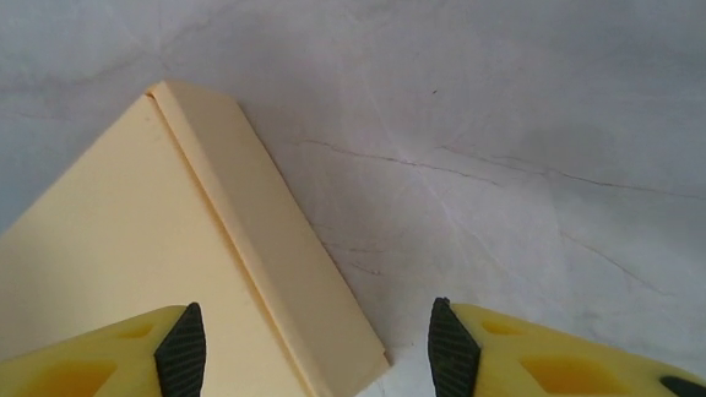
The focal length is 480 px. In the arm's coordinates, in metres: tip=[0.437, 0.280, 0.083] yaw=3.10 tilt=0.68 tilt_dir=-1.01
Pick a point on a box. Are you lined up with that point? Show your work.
Box: at (155, 257)
Spot straight below the gripper: (399, 275)
Gap right in the picture ≈ -0.060 m
Gap up in the picture ≈ 0.008 m
Picture right, in the arm's axes = (cos(yaw), sin(yaw)) = (cos(3.10), sin(3.10)) = (-0.999, 0.042)
Picture up, in the arm's axes = (-sin(yaw), cos(yaw)) = (-0.042, -0.999)
Move = gap right · picture right + gap up · picture up = -0.060 · (-0.999, 0.042) + 0.008 · (-0.042, -0.999) = (0.060, -0.011) m
Goal = tip + move = (0.437, 0.280) + (0.060, -0.011) = (0.497, 0.269) m
Length of the move = √(0.060² + (-0.011)²) = 0.061 m
Lined up (within 0.02 m)? 0.061 ≥ 0.02, so no
